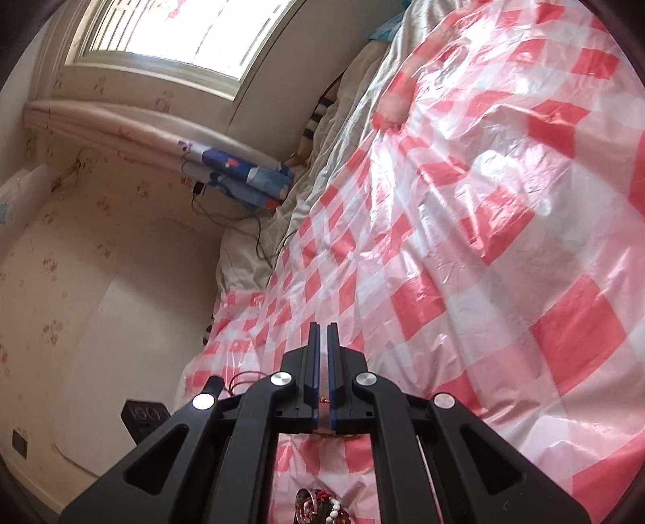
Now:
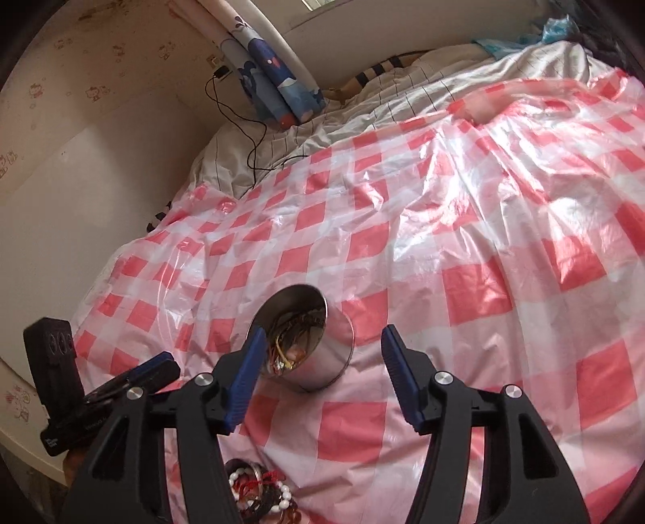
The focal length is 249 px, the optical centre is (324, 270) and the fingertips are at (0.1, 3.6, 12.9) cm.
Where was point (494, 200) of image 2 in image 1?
[417, 205]
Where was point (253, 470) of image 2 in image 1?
[310, 494]
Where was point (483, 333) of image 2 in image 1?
[428, 338]
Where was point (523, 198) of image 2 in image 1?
[436, 189]
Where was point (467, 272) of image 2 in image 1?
[407, 289]
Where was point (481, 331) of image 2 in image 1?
[426, 336]
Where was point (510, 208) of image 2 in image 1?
[427, 207]
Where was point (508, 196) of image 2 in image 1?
[423, 196]
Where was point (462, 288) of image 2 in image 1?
[406, 305]
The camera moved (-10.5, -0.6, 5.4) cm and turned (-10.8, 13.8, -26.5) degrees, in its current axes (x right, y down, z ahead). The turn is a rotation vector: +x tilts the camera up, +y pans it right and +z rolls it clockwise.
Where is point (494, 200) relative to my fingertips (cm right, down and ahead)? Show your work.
In image 1: (417, 205)
Lens distortion: too large to triangulate
Depth by eye ~ 21.0 cm
Right of the camera ~ 18.1 cm
Down from the camera ~ -7.4 cm
Offset = (right, down, depth) - fingertips = (18.1, -7.4, 21.0) - (0.1, 3.6, 12.9) = (18.0, -11.0, 8.1) cm
If I closed now, would that point be between the fingertips? no
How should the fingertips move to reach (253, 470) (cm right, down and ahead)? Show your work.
In image 1: (310, 494)
Lens distortion: too large to triangulate
Depth by eye ~ 16.8 cm
Right of the camera ~ -6.6 cm
Down from the camera ~ 18.6 cm
Offset = (right, down, depth) - fingertips = (-6.6, 18.6, 16.8) - (0.1, 3.6, 12.9) = (-6.7, 15.0, 3.9) cm
If I closed now, would that point be between the fingertips? no
